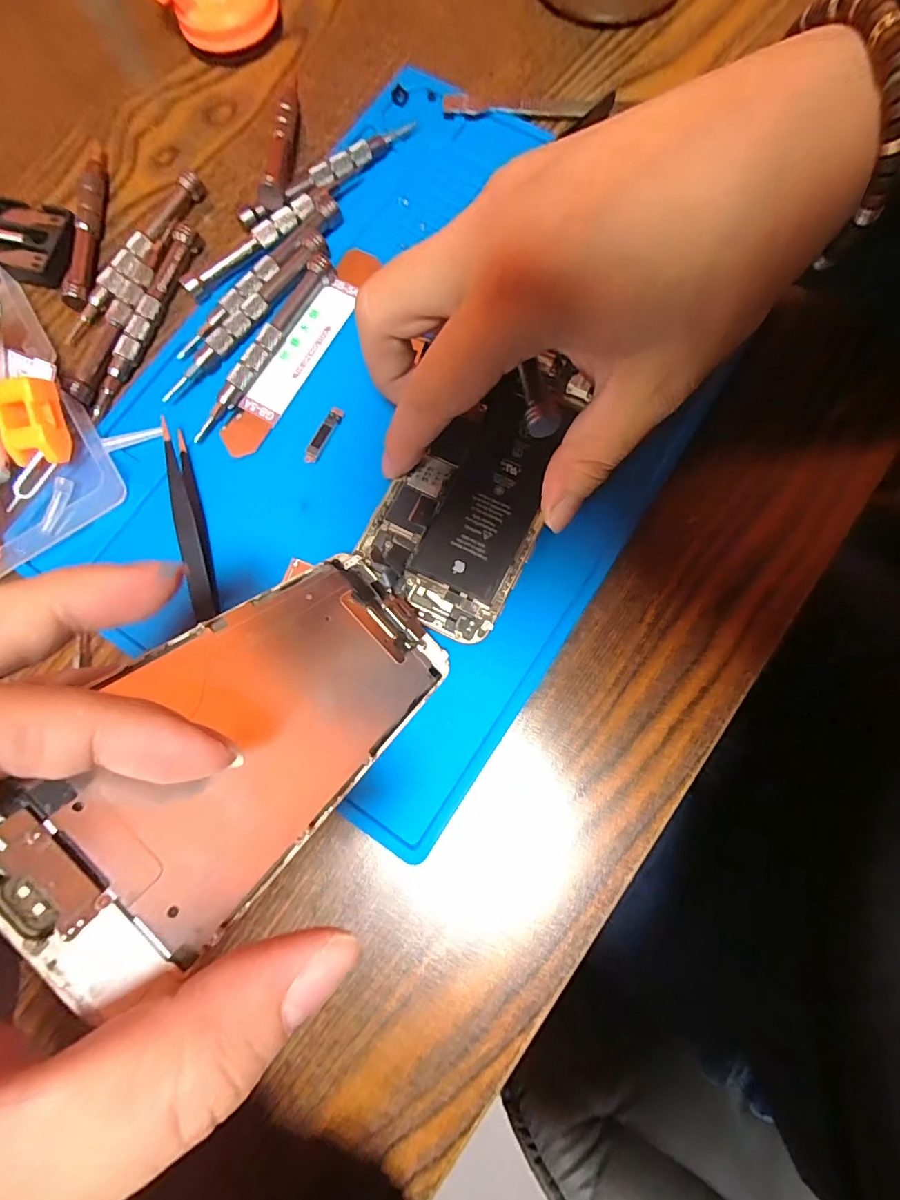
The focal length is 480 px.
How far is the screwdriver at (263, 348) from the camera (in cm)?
22.0
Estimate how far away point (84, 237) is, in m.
0.235
